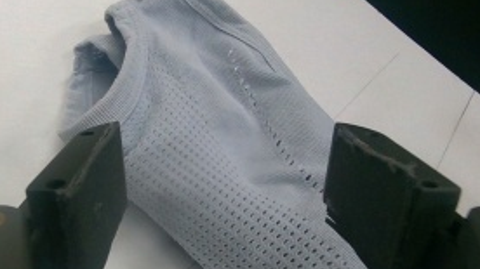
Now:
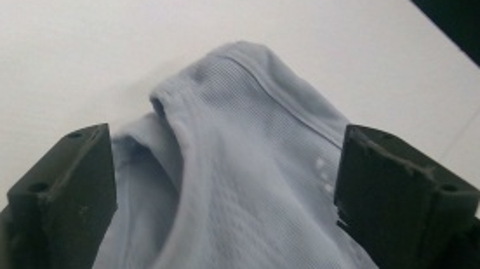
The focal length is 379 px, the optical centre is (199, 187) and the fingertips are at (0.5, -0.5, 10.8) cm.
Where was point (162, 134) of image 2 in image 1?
[116, 43]
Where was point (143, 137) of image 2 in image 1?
[101, 45]
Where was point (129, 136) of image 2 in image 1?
[91, 43]
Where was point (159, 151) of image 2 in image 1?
[113, 55]
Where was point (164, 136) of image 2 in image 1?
[117, 44]
